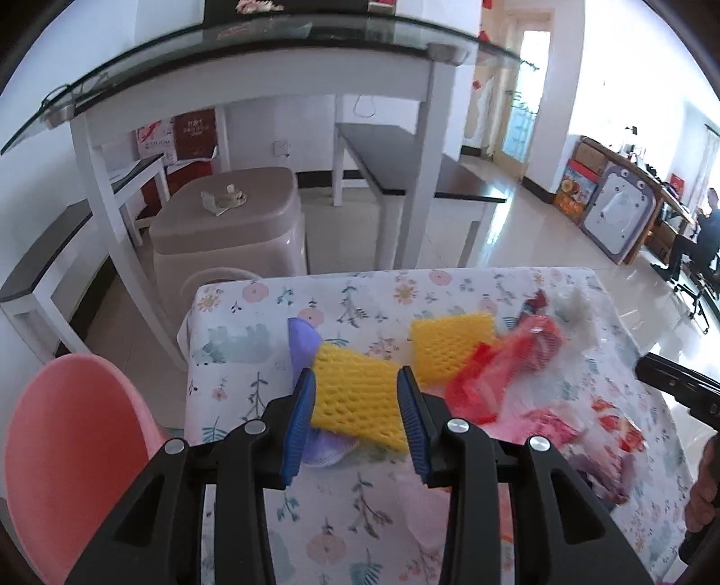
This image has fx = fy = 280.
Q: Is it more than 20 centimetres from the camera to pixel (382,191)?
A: Yes.
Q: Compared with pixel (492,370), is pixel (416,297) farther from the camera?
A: Yes.
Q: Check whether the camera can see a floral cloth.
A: Yes.
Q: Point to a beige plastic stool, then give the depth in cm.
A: (234,225), 38 centimetres
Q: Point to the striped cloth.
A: Not found.
